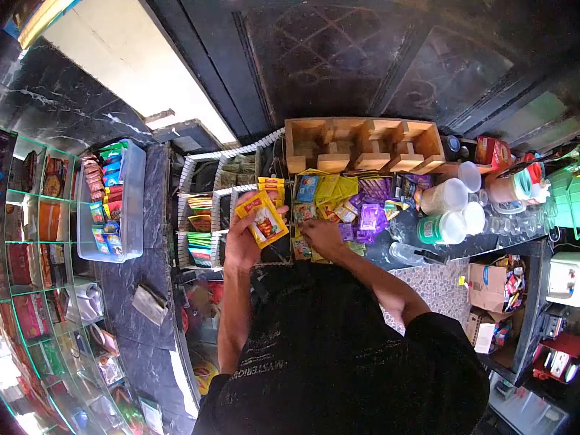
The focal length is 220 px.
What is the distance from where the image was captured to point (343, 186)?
0.611 m

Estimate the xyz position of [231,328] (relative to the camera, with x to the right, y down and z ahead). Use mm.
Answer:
(-120, 229, 407)

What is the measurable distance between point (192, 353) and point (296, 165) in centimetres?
105.3

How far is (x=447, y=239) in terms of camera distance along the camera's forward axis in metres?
0.500

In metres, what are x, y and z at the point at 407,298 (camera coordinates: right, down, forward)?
(0.251, 0.174, 0.404)

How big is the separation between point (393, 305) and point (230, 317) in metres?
0.344

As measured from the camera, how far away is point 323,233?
1.847 feet

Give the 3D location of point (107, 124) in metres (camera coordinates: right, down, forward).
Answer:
(-0.470, -0.240, 0.390)

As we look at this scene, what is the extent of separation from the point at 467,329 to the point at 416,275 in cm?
86.0

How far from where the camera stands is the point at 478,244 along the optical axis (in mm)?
634

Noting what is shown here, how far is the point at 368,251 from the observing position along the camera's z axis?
65.2 cm

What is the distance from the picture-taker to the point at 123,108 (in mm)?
367

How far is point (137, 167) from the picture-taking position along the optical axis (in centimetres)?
49.9

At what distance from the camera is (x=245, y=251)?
438mm

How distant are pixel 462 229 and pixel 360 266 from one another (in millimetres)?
344

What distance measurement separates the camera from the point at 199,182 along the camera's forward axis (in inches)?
27.44

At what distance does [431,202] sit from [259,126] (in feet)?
1.870

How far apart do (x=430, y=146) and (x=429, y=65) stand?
0.837 ft
